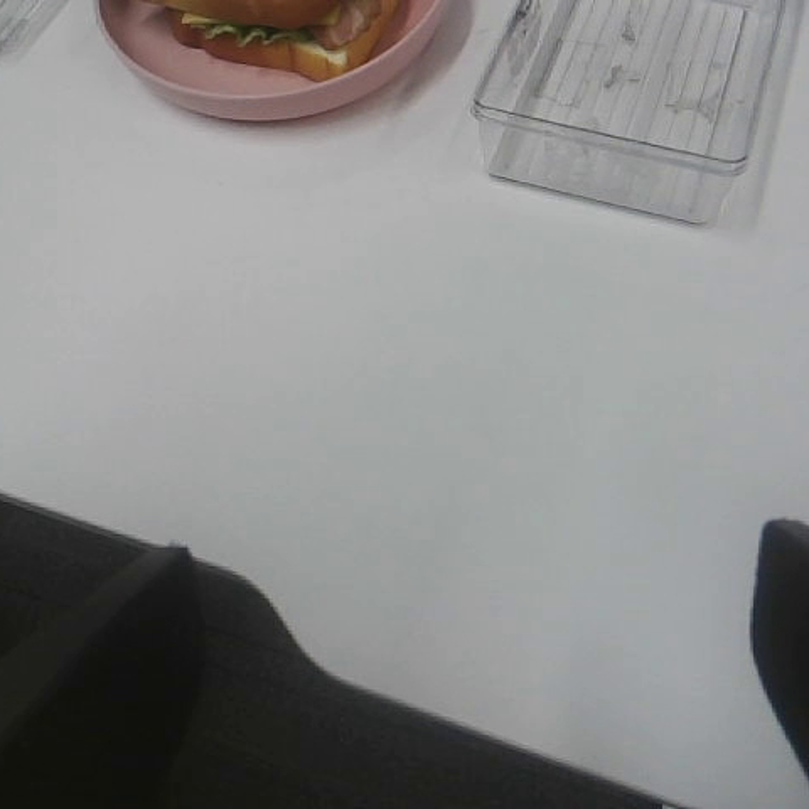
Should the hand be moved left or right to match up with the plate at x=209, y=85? left
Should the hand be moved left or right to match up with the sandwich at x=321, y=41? left
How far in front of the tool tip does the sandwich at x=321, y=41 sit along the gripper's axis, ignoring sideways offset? 39.7 cm
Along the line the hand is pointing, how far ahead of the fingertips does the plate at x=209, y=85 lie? 40.5 cm
